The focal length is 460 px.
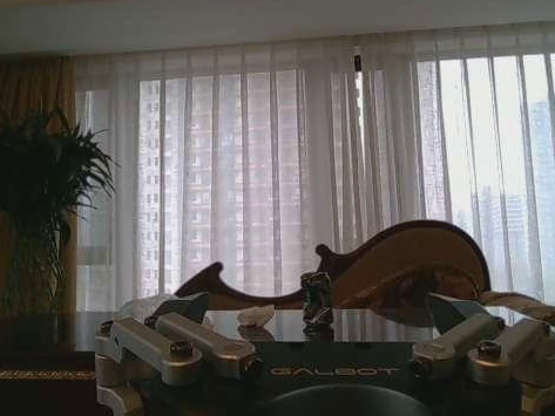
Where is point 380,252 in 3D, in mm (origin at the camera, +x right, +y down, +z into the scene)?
(506, 217, 2234)

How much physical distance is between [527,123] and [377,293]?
1651 mm

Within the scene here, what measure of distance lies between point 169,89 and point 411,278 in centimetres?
207.4

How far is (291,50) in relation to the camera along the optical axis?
3043 millimetres

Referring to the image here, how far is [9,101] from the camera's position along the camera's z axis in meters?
3.109

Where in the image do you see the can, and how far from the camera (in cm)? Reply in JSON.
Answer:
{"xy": [316, 302], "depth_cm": 85.6}

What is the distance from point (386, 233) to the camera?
2.275 m

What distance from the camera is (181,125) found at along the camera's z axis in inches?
121.84

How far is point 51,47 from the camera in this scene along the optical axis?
2888 mm

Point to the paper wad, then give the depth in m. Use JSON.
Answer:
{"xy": [256, 316], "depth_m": 0.871}

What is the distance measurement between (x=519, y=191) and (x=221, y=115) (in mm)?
1960

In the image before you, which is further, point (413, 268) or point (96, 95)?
point (96, 95)

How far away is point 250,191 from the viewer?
9.799 ft

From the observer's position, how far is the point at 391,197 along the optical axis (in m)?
2.890

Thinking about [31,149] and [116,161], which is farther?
[116,161]

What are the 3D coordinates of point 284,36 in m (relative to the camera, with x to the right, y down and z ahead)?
(0.045, -1.072, 2.838)

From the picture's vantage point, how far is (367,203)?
113.81 inches

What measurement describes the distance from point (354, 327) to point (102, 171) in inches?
86.11
